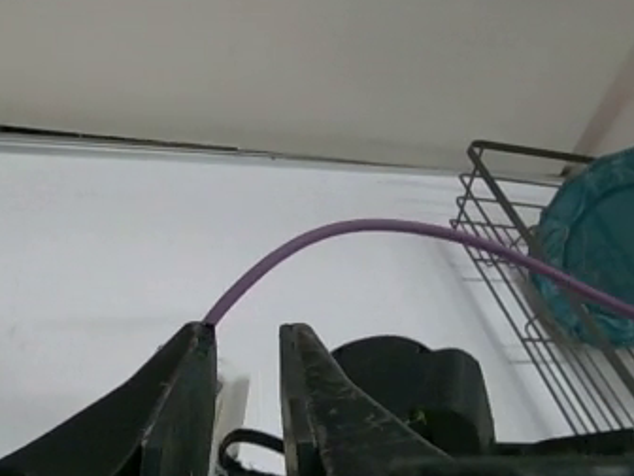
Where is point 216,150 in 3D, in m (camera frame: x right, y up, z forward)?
(-0.111, 0.095, 0.802)

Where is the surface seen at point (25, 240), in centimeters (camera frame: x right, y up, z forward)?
(-24.0, -0.2, 59.4)

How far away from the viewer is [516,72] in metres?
0.920

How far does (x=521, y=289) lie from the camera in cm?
79.3

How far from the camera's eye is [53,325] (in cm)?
53.9

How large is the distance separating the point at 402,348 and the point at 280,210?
45.1 centimetres

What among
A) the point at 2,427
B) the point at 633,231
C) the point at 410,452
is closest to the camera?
the point at 410,452

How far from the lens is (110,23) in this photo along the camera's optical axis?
67.6 centimetres

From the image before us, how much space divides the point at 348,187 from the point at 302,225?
0.345 ft

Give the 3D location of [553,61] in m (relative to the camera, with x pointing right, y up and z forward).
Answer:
(0.291, 0.218, 0.933)

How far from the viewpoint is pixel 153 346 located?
1.836ft

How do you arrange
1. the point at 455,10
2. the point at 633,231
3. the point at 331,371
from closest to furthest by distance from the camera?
1. the point at 331,371
2. the point at 633,231
3. the point at 455,10

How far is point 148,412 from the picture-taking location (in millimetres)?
93

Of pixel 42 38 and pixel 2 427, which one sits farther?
pixel 42 38

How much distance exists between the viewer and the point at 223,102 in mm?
786

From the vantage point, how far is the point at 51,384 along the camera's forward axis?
0.501m

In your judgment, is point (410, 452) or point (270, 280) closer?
point (410, 452)

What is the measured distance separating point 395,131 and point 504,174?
0.185 metres

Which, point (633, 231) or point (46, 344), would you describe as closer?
point (46, 344)

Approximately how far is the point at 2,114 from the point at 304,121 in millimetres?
325

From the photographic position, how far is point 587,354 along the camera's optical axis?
0.747m

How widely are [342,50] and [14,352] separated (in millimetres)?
470

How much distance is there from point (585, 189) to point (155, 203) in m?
0.436
